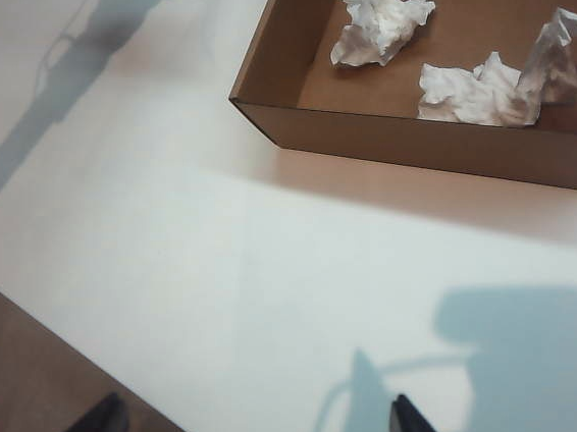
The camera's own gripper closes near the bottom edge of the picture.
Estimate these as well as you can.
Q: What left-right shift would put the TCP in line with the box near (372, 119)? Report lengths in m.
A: Right: 0.042 m
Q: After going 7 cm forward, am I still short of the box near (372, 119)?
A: Yes
